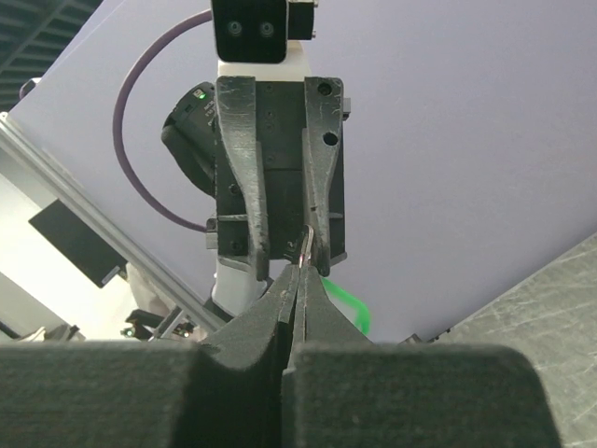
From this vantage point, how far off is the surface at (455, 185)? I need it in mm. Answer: about 783 mm
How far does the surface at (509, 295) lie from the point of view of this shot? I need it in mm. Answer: about 816 mm
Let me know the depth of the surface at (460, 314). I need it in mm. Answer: about 886 mm
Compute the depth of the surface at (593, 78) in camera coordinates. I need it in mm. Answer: about 715 mm
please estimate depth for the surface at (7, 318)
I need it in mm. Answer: about 2942 mm
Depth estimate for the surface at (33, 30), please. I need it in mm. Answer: about 3235 mm
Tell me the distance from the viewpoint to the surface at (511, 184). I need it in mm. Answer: about 783 mm
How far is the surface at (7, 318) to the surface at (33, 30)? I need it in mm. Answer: about 2214 mm
